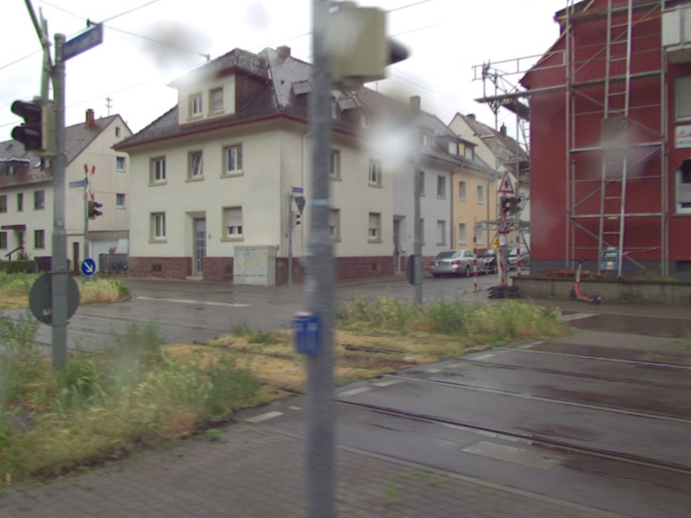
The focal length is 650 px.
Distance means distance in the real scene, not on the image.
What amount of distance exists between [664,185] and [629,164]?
1.16 metres

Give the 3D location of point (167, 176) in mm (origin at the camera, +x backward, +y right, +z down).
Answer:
(-31020, -8762, -3949)

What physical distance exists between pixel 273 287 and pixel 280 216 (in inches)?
112

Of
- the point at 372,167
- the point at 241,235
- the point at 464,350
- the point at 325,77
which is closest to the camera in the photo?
the point at 325,77

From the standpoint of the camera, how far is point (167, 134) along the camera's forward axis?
101ft

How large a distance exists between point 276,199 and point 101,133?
25649mm

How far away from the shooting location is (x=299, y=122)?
2658 cm

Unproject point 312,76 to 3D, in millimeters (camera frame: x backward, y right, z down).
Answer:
(-3280, -171, -910)

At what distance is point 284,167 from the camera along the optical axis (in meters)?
26.7

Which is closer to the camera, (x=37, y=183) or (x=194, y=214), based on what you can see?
(x=194, y=214)

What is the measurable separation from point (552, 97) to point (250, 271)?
13.2m

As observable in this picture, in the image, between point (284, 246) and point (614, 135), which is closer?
point (614, 135)

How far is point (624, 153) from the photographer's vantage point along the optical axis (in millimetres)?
20665

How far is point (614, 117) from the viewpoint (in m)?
19.1

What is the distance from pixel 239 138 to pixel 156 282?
8678 mm

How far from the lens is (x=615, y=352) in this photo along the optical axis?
9897mm

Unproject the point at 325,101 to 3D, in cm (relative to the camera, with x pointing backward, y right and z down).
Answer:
(-327, -11, -78)

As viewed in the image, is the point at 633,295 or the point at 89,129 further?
the point at 89,129

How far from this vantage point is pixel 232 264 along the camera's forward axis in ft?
92.8

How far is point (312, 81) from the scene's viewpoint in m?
3.30

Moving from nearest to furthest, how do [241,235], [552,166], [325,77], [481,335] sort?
1. [325,77]
2. [481,335]
3. [552,166]
4. [241,235]

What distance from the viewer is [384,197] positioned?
3434 cm

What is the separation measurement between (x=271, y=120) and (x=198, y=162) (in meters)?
5.89
